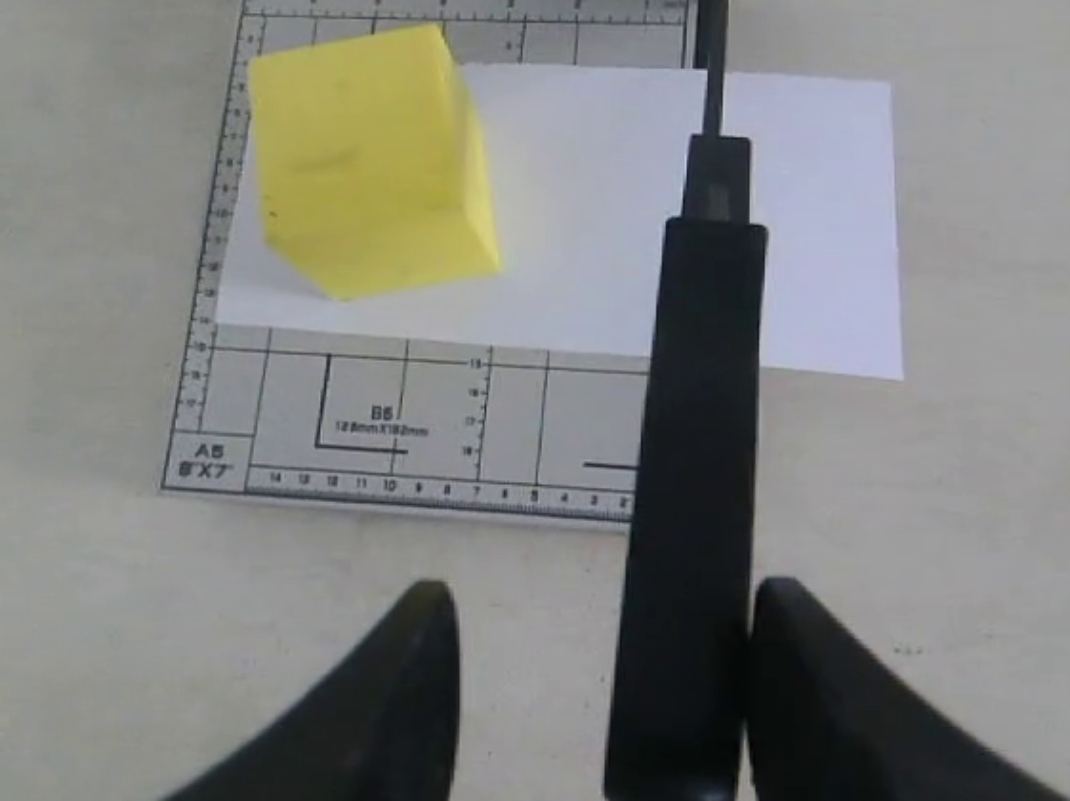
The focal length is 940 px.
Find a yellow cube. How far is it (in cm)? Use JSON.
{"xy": [372, 159], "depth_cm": 28.1}
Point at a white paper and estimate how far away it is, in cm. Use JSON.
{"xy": [802, 225], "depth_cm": 33.9}
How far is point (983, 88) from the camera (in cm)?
36.7
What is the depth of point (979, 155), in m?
0.362
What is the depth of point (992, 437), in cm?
34.0
